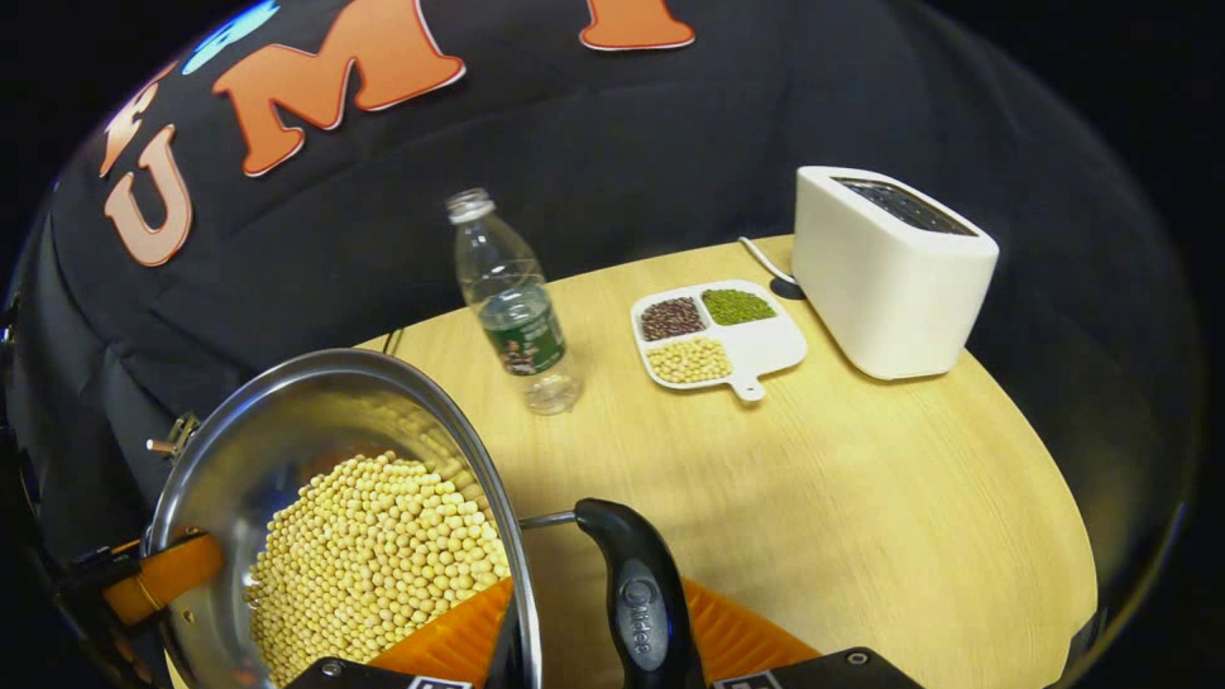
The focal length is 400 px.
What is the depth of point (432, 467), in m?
0.193
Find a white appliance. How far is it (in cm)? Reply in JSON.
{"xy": [895, 259], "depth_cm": 20.4}
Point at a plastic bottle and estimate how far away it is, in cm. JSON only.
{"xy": [497, 266], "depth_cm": 26.2}
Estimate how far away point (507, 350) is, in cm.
31.1
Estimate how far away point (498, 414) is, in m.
0.393
